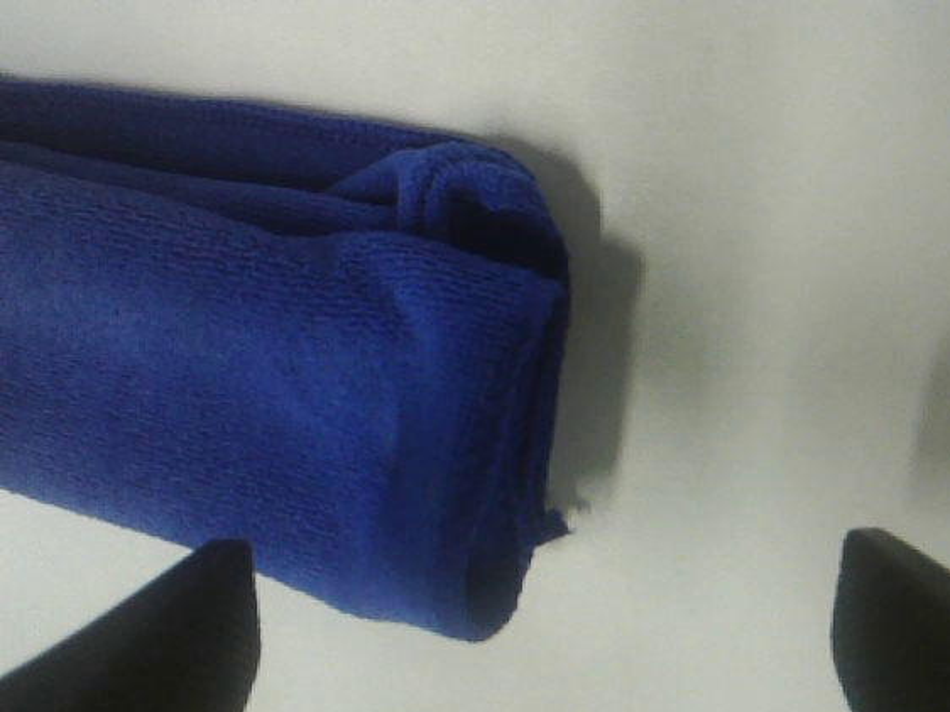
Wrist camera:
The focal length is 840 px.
<question>To line the hand up with the towel at (256, 389), how far left or right, and how far up or down? Round it.</question>
<answer>Correction is 5 centimeters to the left and 2 centimeters up.</answer>
<question>Would the hand remain short of the towel at (256, 389) following a 3 centimeters forward move along its axis? Yes or no?</question>
<answer>Yes.</answer>
